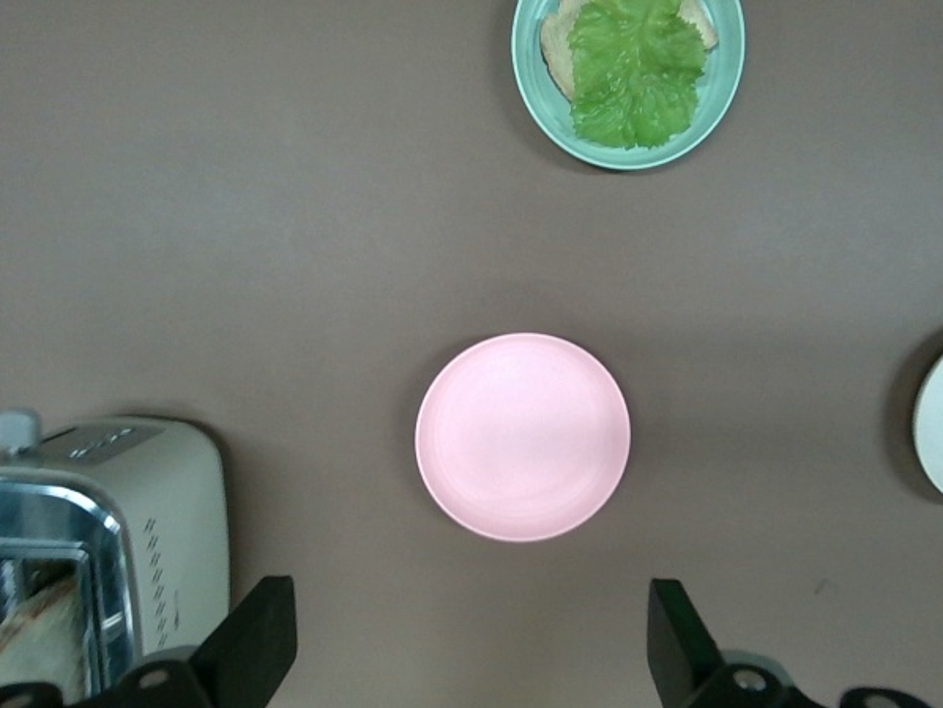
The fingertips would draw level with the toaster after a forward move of 236mm.
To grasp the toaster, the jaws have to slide left.
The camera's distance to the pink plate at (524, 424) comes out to 576mm.
